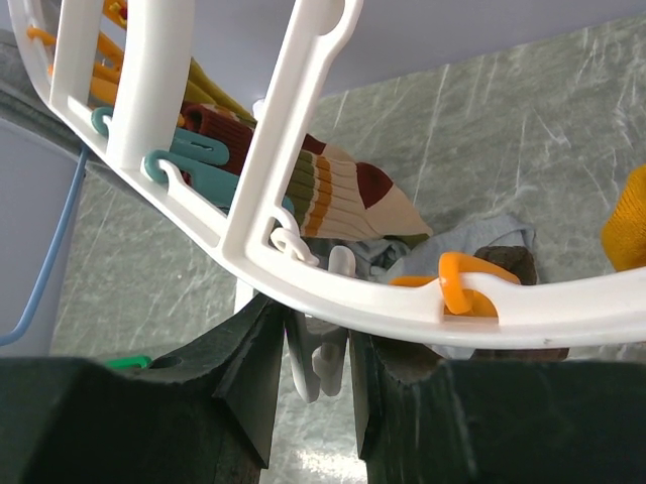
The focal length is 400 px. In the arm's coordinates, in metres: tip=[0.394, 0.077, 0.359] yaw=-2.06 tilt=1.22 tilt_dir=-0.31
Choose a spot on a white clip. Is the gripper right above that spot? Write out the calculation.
White clip: at (317, 343)
Going straight down, the gripper lands at: (316, 289)
Offset right in the picture ~ 0.007 m
Offset up in the picture ~ -0.020 m
Picture right, in the arm's axes = (cos(yaw), sin(yaw)) = (cos(-2.06), sin(-2.06)) = (-0.470, -0.883)
Picture up, in the arm's axes = (-sin(yaw), cos(yaw)) = (0.883, -0.470)
Move = offset right * picture right + offset up * picture up = 0.007 * (-0.470, -0.883) + (-0.020) * (0.883, -0.470) = (-0.021, 0.003) m
Target = tip + move = (0.394, 0.077) + (-0.021, 0.003) = (0.373, 0.080) m
Distance to move = sqrt((-0.021)**2 + 0.003**2) = 0.021 m
Lined up (within 0.02 m)? 0.021 >= 0.02, so no
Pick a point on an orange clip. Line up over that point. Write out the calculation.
Orange clip: at (462, 301)
Going straight down, the gripper lands at: (316, 289)
Offset right in the picture ~ 0.060 m
Offset up in the picture ~ -0.015 m
Picture right, in the arm's axes = (cos(yaw), sin(yaw)) = (cos(-2.06), sin(-2.06)) = (-0.470, -0.883)
Picture up, in the arm's axes = (-sin(yaw), cos(yaw)) = (0.883, -0.470)
Move = offset right * picture right + offset up * picture up = 0.060 * (-0.470, -0.883) + (-0.015) * (0.883, -0.470) = (-0.041, -0.046) m
Target = tip + move = (0.394, 0.077) + (-0.041, -0.046) = (0.353, 0.031) m
Distance to move = sqrt((-0.041)**2 + (-0.046)**2) = 0.062 m
Lined up to begin with (within 0.02 m)? 0.062 >= 0.02, so no
